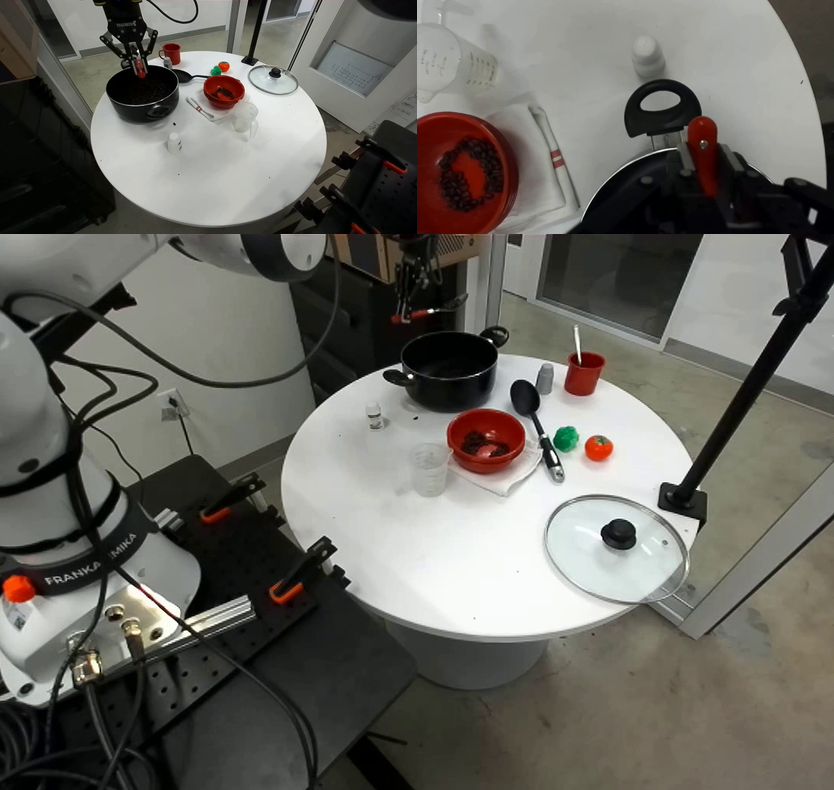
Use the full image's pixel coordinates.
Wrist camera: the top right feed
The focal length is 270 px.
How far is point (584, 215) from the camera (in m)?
0.288
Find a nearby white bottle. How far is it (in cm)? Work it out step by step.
Pixel: (648, 58)
Opposite edges: (632, 62), (662, 52)
Size in the image = sqrt((662 - 632)^2 + (62 - 52)^2) = 32 px
Real size: about 4.0 cm
Depth = focal length * real size / size in the image = 270 * 4.0 / 32 = 33.8 cm
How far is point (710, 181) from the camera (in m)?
0.162
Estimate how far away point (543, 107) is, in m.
0.398
